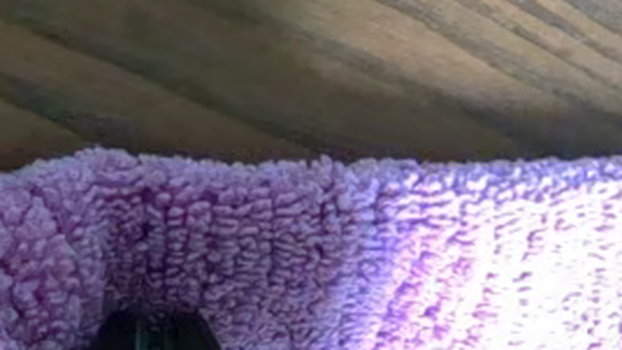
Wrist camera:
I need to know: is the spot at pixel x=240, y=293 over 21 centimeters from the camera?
no
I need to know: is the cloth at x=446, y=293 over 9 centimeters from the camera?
yes
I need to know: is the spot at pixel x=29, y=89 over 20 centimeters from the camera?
no
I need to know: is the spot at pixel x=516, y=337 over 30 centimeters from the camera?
no
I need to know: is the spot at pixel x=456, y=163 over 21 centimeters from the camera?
no
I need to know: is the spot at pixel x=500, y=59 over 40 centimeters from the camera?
no
